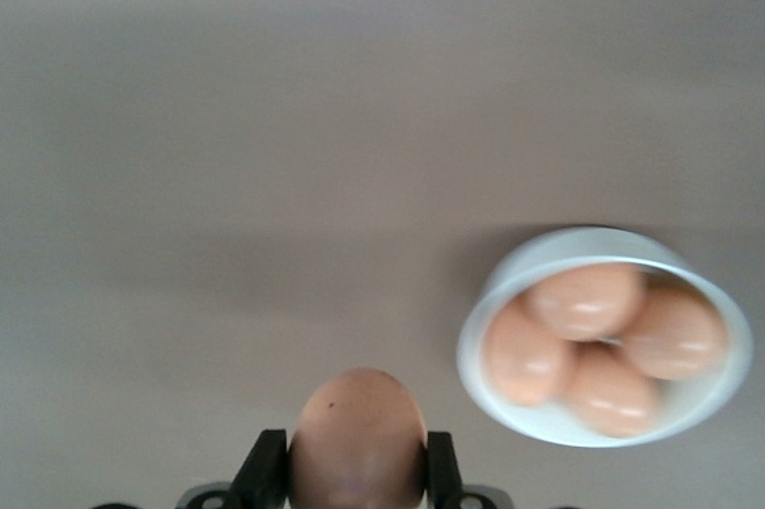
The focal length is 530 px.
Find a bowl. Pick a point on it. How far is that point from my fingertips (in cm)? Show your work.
Where the fingertips would meet: pixel (358, 460), depth: about 16.4 cm
Bowl: pixel (690, 399), depth: about 24.8 cm
Forward = object depth - fingertip depth = 24.8 - 16.4 = 8.4 cm
Right of the fingertips: about 15.2 cm
Down from the fingertips: about 0.2 cm
Straight-line distance = sqrt(forward^2 + right^2 + down^2) = sqrt(8.4^2 + 15.2^2 + 0.2^2) = 17.4 cm
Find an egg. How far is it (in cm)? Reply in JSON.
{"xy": [358, 444], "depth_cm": 14.3}
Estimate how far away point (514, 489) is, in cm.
38.1
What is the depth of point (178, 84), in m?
0.25
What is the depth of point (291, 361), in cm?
34.3
